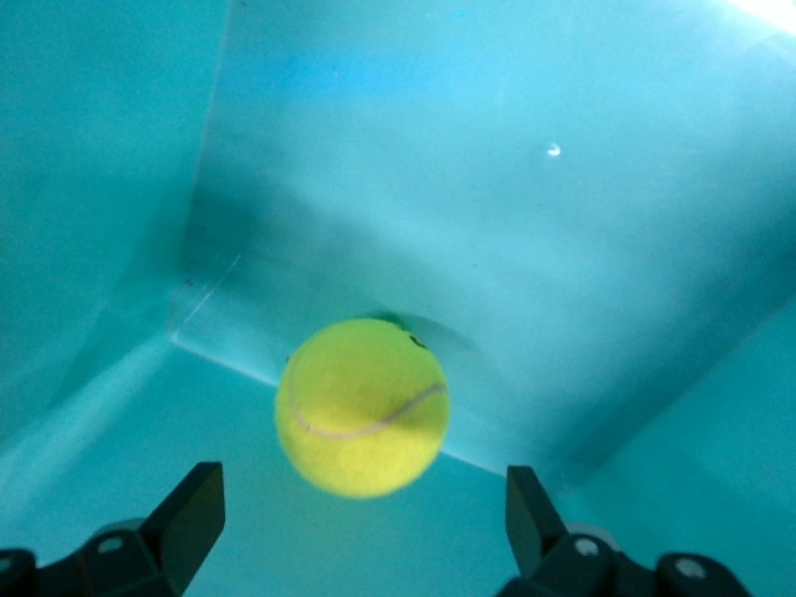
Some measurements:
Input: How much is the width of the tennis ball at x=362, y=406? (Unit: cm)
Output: 6.6 cm
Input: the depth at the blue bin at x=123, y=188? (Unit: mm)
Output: 141 mm
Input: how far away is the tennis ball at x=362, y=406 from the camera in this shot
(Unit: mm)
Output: 169 mm
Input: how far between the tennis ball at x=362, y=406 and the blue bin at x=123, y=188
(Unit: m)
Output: 0.102 m
